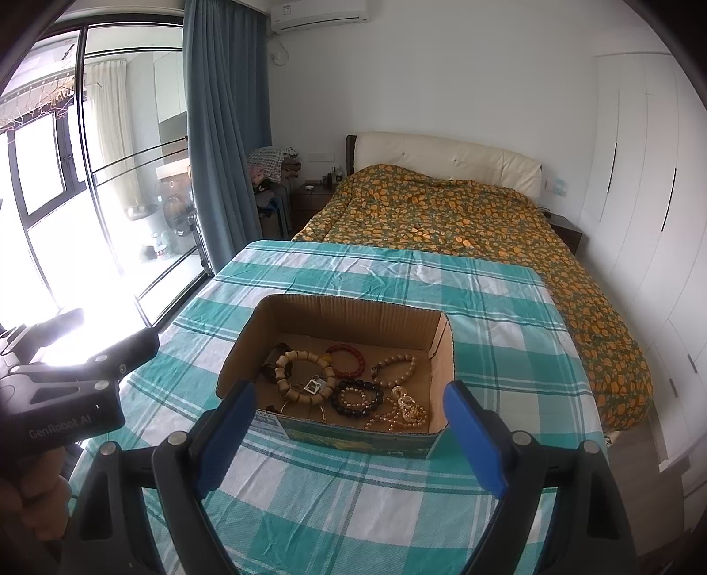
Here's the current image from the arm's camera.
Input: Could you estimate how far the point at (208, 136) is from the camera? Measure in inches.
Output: 51.7
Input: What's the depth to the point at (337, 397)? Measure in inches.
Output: 15.1
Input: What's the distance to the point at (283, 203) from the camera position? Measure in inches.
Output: 89.7
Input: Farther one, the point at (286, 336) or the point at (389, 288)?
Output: point at (389, 288)
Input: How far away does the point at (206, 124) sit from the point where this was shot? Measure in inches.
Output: 49.7
